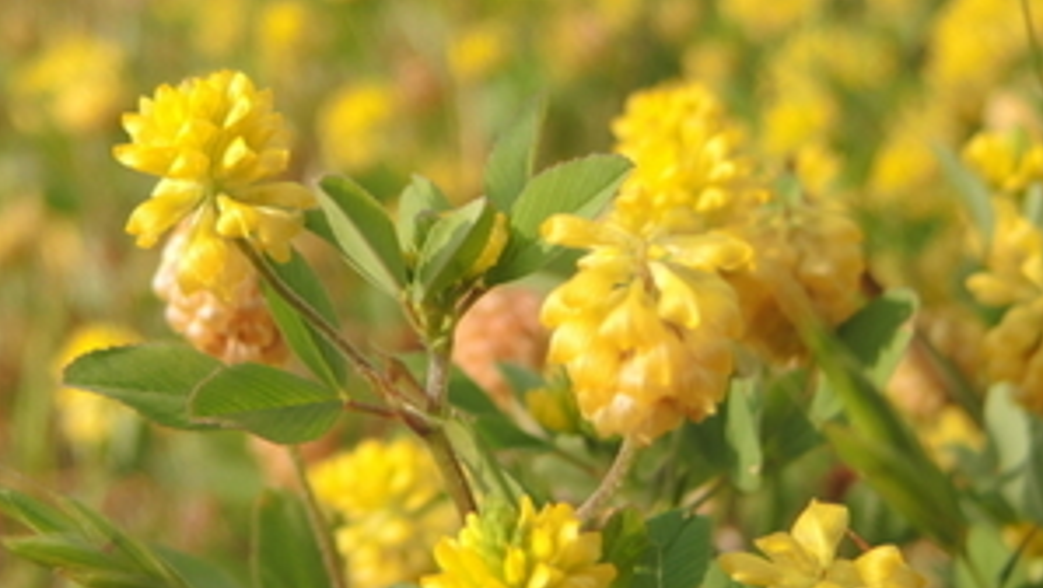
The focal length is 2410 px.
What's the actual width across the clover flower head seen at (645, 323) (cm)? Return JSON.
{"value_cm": 1.1}

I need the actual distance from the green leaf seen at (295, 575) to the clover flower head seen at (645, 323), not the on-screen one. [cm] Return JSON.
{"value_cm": 3.7}

